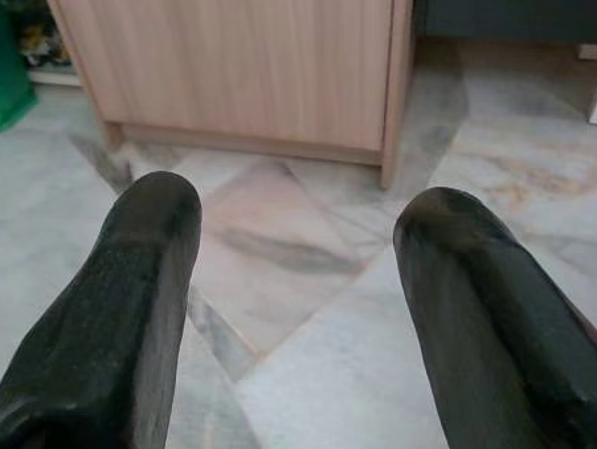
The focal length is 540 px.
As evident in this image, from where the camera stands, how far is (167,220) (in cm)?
8.3

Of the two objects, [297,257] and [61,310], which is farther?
[297,257]

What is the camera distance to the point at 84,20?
83.2 centimetres

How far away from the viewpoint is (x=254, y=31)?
779 mm

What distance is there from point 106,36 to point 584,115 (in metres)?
0.910

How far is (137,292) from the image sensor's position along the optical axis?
0.064 meters

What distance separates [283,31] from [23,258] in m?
0.582

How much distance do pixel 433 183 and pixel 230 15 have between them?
45.8cm

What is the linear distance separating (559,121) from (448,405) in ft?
3.628

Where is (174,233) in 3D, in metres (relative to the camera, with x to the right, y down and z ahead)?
(-0.019, 0.001, 0.082)

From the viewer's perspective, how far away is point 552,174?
0.962 m

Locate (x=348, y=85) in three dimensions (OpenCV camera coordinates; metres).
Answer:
(0.077, -0.214, 0.814)

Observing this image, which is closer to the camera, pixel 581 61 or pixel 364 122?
pixel 364 122

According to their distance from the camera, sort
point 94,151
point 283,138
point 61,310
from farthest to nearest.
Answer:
point 94,151, point 283,138, point 61,310

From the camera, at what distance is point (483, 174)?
971 mm

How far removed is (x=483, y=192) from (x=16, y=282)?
0.805 meters

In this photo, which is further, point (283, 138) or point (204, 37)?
point (283, 138)

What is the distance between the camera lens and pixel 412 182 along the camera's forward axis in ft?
3.167

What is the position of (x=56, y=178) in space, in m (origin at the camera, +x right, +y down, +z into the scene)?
(-0.482, -0.092, 1.023)

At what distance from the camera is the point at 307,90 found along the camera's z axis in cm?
83.8

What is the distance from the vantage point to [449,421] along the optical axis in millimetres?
89

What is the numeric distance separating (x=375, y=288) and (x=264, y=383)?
222 millimetres

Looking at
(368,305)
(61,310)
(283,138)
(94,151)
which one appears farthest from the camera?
(94,151)
